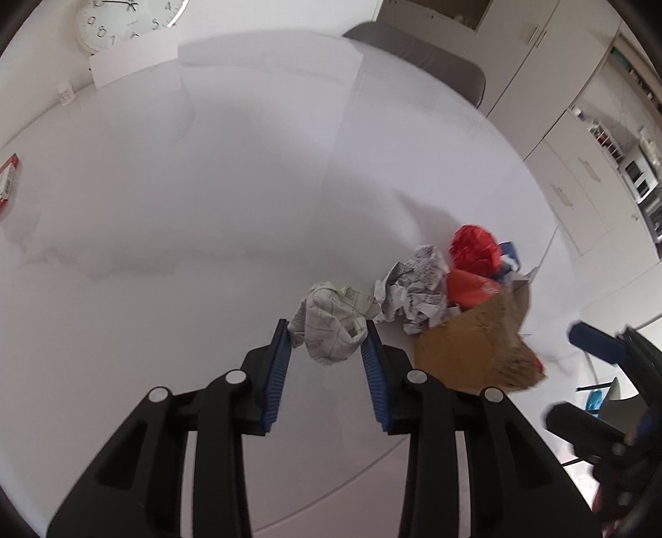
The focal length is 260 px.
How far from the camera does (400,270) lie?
0.19m

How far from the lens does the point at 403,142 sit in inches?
15.11

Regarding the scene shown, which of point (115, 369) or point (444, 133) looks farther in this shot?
point (444, 133)

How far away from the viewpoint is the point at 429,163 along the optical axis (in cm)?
37.4

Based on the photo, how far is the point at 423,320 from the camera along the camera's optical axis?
7.32 inches

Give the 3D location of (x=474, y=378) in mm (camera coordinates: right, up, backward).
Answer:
(82, -62, -121)

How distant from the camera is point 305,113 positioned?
364 mm

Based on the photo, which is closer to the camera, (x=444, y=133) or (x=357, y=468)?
(x=357, y=468)

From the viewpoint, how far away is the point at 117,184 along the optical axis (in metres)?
0.24

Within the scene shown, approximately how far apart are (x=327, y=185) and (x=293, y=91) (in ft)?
0.88

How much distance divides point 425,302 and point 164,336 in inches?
8.27

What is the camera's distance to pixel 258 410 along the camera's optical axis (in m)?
0.07

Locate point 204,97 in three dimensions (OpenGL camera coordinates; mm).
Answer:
(-224, 307, -347)

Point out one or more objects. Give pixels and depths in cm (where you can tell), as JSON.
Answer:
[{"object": "small red-and-white box", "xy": [6, 183]}, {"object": "brown paper bag", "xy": [472, 352]}, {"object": "round clock", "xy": [132, 19]}, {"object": "white marble-patterned desk", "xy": [202, 213], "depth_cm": 23.5}]

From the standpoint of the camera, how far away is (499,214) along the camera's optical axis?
0.37 metres

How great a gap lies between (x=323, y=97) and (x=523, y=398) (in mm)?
579

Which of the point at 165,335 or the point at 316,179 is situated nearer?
the point at 165,335

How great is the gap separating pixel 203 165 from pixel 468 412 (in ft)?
1.09
